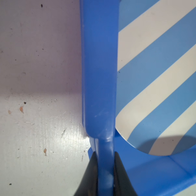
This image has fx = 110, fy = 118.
<question>Say the move that gets the fingers lined up with the blue-white striped plate at (x=176, y=67). [cm]</question>
<answer>Right: 9.0 centimetres, then up: 5.6 centimetres.</answer>
<question>How far forward must the end effector still travel before its fingertips draw even with the blue-white striped plate at (x=176, y=67)? [cm]</question>
<answer>7.3 centimetres.</answer>
